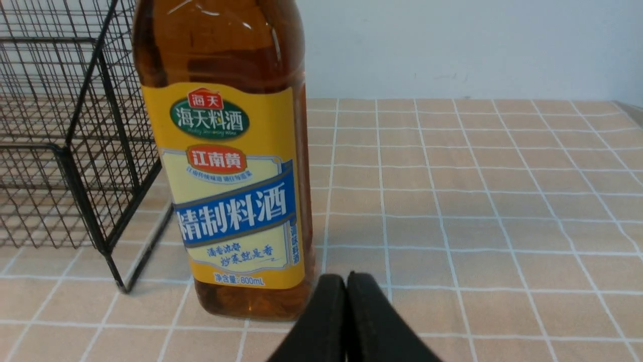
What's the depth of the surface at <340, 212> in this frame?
39.9 centimetres.
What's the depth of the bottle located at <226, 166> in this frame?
23.2 centimetres.
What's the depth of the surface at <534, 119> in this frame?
53.9 centimetres.
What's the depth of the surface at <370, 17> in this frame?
53.3 centimetres.
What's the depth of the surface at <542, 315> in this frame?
31.2 centimetres.
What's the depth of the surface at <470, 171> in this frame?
45.1 centimetres.
